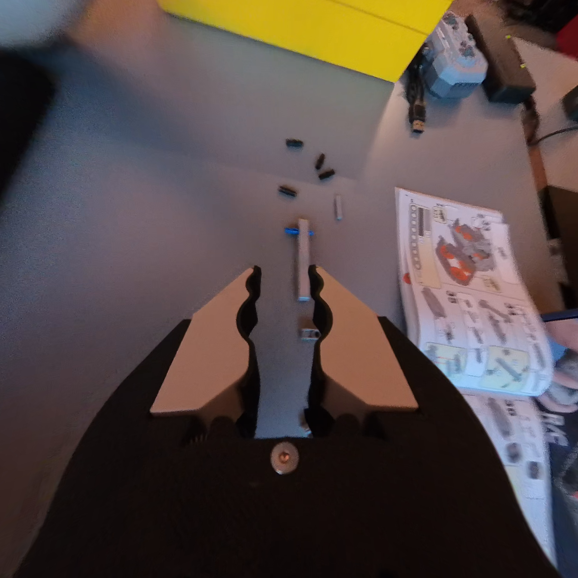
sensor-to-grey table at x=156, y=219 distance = 18.7 centimeters.
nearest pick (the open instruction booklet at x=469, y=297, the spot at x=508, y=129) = The open instruction booklet at x=469, y=297.
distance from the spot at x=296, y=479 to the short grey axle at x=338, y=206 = 21.2 centimeters.
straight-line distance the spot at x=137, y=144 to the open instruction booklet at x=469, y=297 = 31.1 centimeters.
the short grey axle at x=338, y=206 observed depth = 22.1 centimeters.
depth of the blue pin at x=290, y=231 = 20.5 centimeters.
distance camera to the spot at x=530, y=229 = 27.1 centimeters.
